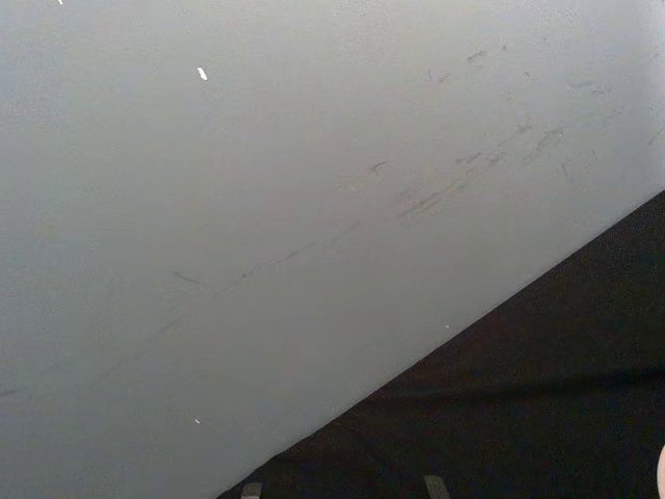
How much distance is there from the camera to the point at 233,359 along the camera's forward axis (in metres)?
0.394

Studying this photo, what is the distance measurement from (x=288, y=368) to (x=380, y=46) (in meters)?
0.316

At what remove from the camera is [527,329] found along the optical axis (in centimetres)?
30.5

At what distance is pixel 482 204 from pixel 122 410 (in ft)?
1.376

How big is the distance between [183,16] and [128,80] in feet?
0.219

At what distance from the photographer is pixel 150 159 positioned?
0.334 metres

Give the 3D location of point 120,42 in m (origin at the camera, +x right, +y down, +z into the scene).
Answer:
(-0.163, -0.153, 0.309)

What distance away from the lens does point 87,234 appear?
32.9 centimetres

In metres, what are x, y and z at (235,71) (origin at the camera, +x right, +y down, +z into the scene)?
(-0.083, -0.144, 0.342)

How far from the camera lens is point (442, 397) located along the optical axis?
28.9 centimetres

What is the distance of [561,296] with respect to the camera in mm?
320

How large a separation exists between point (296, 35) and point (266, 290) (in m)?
0.230

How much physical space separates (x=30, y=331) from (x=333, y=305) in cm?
26.1

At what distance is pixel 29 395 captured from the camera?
1.115 feet

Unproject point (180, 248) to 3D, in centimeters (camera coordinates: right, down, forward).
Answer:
(-13.4, 0.5, 35.7)

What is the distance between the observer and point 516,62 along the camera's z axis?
43.6 cm

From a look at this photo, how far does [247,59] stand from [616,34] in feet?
1.422

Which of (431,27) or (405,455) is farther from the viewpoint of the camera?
(431,27)

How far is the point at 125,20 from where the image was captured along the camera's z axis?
30.7cm

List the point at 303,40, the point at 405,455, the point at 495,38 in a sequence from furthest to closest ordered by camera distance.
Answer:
the point at 495,38 > the point at 303,40 > the point at 405,455

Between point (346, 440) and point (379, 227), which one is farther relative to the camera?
point (379, 227)

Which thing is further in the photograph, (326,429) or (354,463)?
(326,429)

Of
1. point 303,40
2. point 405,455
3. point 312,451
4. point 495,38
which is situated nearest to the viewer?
point 405,455
